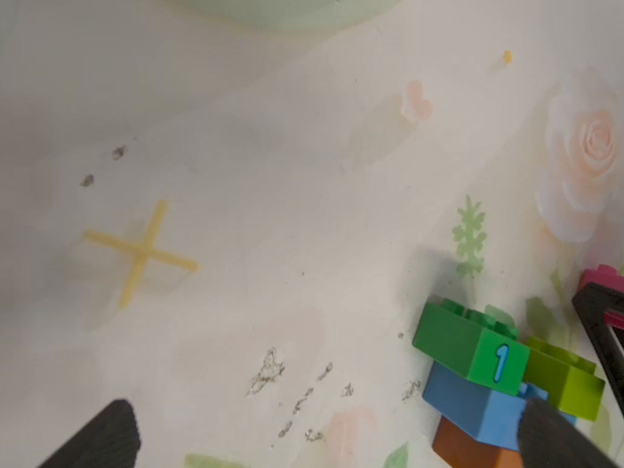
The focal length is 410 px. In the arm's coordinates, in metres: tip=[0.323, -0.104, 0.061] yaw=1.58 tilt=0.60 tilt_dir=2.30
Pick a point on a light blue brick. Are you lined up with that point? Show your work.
Light blue brick: at (474, 408)
Spot straight below the gripper: (259, 331)
Error right in the image: about 0.081 m
Error up in the image: about -0.037 m
Image right, in the arm's axes = (cos(yaw), sin(yaw)) = (cos(1.58), sin(1.58)) = (-0.009, 1.000)
Image up, in the arm's axes = (-sin(yaw), cos(yaw)) = (-1.000, -0.009)
Move = error right * image right + error up * image up = 0.081 * (-0.009, 1.000) + (-0.037) * (-1.000, -0.009) = (0.036, 0.081) m
New position = tip + move = (0.323, -0.104) + (0.036, 0.081) = (0.359, -0.023) m
Length of the move = sqrt(0.036^2 + 0.081^2) = 0.089 m
Lined up (within 0.02 m)? 0.089 >= 0.02, so no
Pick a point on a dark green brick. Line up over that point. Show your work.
Dark green brick: at (454, 345)
Spot straight below the gripper: (259, 331)
Error right in the image: about 0.075 m
Error up in the image: about -0.013 m
Image right, in the arm's axes = (cos(yaw), sin(yaw)) = (cos(1.58), sin(1.58)) = (-0.009, 1.000)
Image up, in the arm's axes = (-sin(yaw), cos(yaw)) = (-1.000, -0.009)
Move = error right * image right + error up * image up = 0.075 * (-0.009, 1.000) + (-0.013) * (-1.000, -0.009) = (0.012, 0.075) m
New position = tip + move = (0.323, -0.104) + (0.012, 0.075) = (0.335, -0.029) m
Length of the move = sqrt(0.012^2 + 0.075^2) = 0.076 m
Lined up before the move (within 0.02 m)? 0.076 >= 0.02, so no
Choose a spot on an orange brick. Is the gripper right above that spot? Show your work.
Orange brick: at (474, 461)
Spot straight below the gripper: (259, 331)
Error right in the image: about 0.086 m
Error up in the image: about -0.063 m
Image right, in the arm's axes = (cos(yaw), sin(yaw)) = (cos(1.58), sin(1.58)) = (-0.009, 1.000)
Image up, in the arm's axes = (-sin(yaw), cos(yaw)) = (-1.000, -0.009)
Move = error right * image right + error up * image up = 0.086 * (-0.009, 1.000) + (-0.063) * (-1.000, -0.009) = (0.062, 0.087) m
New position = tip + move = (0.323, -0.104) + (0.062, 0.087) = (0.385, -0.017) m
Length of the move = sqrt(0.062^2 + 0.087^2) = 0.107 m
Lined up (within 0.02 m)? 0.107 >= 0.02, so no
